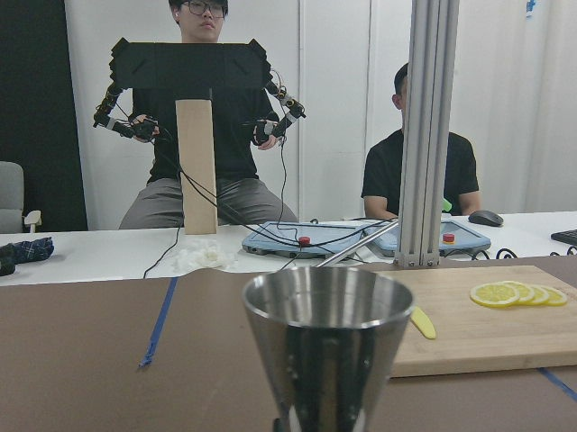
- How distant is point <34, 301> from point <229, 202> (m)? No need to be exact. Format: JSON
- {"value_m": 0.99}
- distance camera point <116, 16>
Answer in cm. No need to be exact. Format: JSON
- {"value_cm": 224}
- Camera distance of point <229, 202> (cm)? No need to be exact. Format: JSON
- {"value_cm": 156}
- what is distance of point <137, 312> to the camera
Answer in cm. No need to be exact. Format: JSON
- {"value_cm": 55}
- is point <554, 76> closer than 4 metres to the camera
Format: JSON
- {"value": true}
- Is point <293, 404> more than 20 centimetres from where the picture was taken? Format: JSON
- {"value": false}
